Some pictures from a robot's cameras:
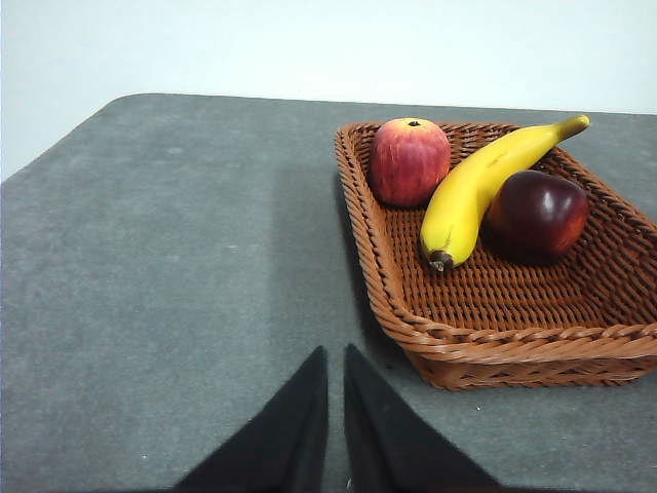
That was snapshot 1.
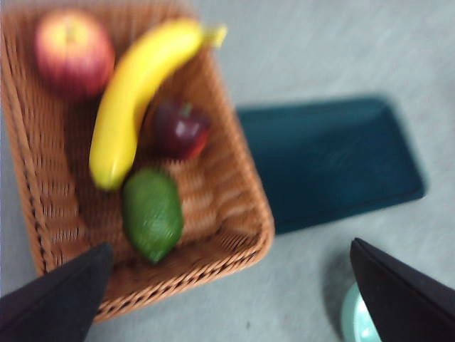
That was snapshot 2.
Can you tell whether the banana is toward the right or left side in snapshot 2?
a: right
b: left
b
